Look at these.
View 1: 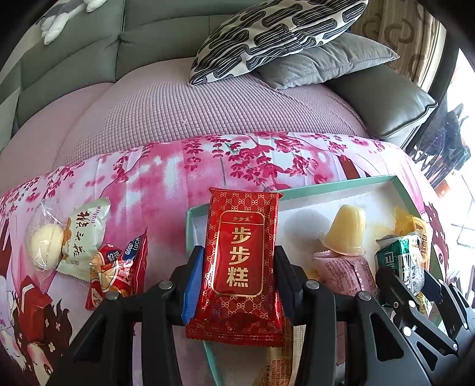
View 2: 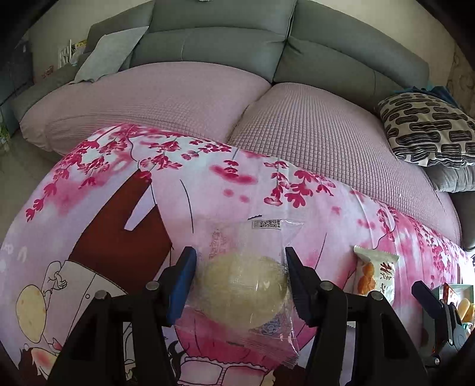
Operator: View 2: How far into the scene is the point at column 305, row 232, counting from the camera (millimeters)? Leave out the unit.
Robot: 160
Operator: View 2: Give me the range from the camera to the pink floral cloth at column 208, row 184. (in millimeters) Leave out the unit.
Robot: 176
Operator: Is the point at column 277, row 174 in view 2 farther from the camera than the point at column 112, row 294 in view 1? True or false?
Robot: true
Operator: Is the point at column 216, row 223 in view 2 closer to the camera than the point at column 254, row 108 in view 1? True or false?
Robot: true
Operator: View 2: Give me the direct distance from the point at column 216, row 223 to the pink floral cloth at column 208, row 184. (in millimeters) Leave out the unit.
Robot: 45
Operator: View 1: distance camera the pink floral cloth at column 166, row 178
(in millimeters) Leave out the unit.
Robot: 188
